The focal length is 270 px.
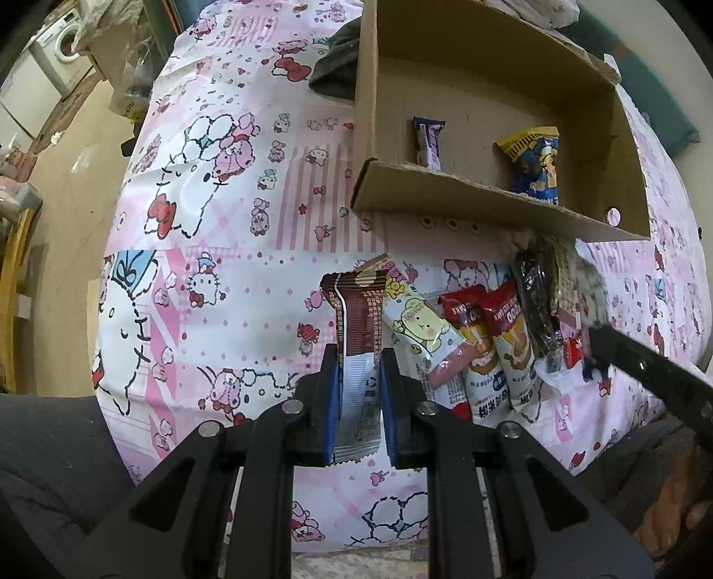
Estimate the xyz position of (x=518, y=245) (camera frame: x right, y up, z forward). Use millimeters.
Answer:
(146, 37, 217)

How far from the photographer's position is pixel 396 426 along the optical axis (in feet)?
0.239

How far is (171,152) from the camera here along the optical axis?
19.8cm

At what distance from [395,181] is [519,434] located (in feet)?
0.406

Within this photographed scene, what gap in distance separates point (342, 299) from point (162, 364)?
5.96 inches

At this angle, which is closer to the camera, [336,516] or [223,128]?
[336,516]

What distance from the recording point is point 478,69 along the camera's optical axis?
0.663 ft

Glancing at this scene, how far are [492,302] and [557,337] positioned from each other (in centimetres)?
9.0

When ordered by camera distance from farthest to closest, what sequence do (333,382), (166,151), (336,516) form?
(166,151) > (336,516) > (333,382)

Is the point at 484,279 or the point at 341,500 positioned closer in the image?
the point at 341,500

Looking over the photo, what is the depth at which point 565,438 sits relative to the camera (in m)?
0.172

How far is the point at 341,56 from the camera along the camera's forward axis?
0.205 meters

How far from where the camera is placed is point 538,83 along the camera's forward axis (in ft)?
0.633

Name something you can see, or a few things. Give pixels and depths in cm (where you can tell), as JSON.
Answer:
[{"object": "washing machine", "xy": [62, 40]}, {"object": "pink cartoon-print cloth", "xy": [232, 276], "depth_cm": 17.9}, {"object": "brown-and-white bar wrapper", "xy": [358, 343], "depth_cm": 10.9}, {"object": "small purple-and-white bar", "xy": [427, 142], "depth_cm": 19.8}, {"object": "dark packet", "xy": [534, 307], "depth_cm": 19.0}, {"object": "blue-and-yellow bag", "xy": [532, 164], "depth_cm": 19.6}]

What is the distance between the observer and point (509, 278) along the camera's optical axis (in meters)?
0.211

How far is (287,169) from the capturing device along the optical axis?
0.205m

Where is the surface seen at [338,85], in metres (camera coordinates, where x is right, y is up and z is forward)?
(-0.021, 0.205, 0.227)

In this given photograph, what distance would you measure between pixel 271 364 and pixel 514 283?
200mm
